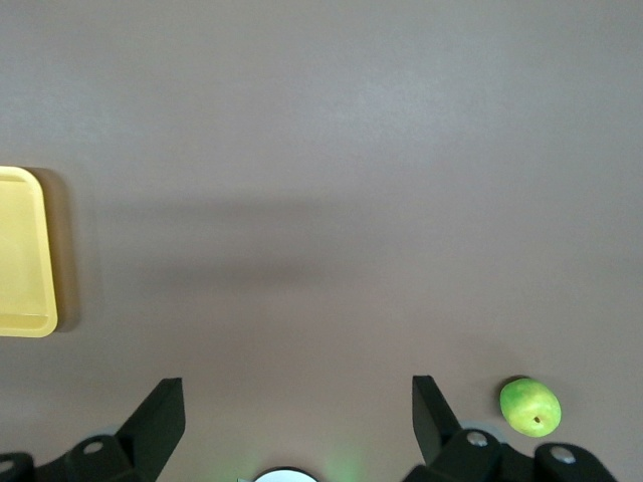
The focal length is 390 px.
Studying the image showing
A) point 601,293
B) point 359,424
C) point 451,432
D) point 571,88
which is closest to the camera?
point 451,432

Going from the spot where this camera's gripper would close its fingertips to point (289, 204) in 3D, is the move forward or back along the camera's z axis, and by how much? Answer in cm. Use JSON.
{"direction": "forward", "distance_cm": 41.2}

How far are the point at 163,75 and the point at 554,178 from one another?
571mm

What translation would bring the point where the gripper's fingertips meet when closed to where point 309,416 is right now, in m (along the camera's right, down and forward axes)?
(-0.013, 0.238, 0.499)

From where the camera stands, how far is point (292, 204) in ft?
1.887

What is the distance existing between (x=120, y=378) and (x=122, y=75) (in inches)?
19.09

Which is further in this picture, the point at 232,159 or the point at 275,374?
the point at 275,374

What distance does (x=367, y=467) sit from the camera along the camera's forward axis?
684mm

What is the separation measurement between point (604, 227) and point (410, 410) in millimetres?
414

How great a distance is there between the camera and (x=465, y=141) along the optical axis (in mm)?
544

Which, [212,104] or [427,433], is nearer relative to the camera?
[427,433]

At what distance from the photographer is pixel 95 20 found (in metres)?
0.524

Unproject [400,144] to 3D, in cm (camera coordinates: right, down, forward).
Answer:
(10.8, -13.9, 54.9)

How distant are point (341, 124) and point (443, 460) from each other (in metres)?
0.500

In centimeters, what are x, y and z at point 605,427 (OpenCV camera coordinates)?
(47.2, 31.0, 64.7)

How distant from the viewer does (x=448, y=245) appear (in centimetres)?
58.2

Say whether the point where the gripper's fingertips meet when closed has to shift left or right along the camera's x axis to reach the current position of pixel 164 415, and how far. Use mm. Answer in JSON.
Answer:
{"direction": "left", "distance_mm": 43}

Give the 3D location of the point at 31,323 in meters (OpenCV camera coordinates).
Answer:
(-0.472, 0.131, 0.621)

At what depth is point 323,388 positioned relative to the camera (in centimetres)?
64.8

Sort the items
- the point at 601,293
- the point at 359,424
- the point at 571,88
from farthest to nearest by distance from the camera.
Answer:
the point at 359,424 → the point at 601,293 → the point at 571,88

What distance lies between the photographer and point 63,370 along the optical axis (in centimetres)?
65.9

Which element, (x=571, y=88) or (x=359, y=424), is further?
(x=359, y=424)

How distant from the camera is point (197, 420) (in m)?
0.673

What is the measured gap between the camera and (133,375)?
25.83 inches

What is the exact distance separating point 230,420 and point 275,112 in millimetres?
515

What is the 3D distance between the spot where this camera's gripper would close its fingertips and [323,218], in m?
0.426

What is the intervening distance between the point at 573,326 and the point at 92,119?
0.790m
